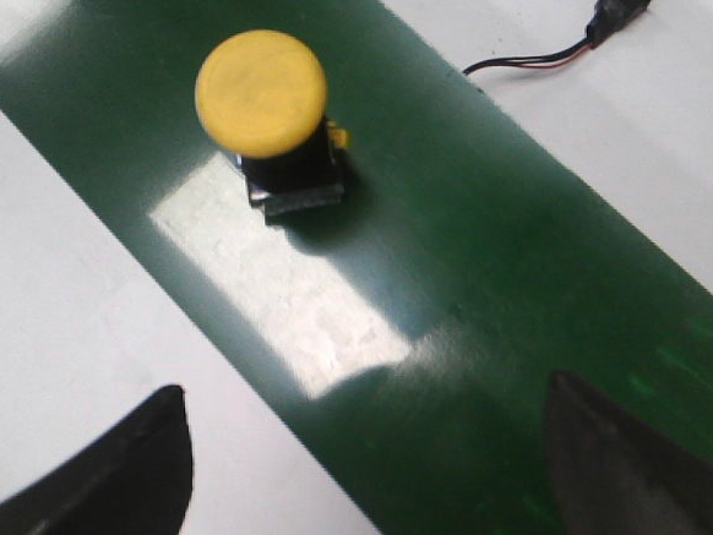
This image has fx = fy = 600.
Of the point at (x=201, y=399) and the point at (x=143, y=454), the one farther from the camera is the point at (x=201, y=399).
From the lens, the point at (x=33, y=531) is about 3 inches away.
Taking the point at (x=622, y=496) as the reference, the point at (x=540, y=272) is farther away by 6 inches.
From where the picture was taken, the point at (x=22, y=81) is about 10 inches away.
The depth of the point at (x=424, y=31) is 13 inches.
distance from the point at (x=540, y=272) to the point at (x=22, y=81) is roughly 9 inches
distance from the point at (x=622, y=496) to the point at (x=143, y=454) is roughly 3 inches
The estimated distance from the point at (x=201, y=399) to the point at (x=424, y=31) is 9 inches.
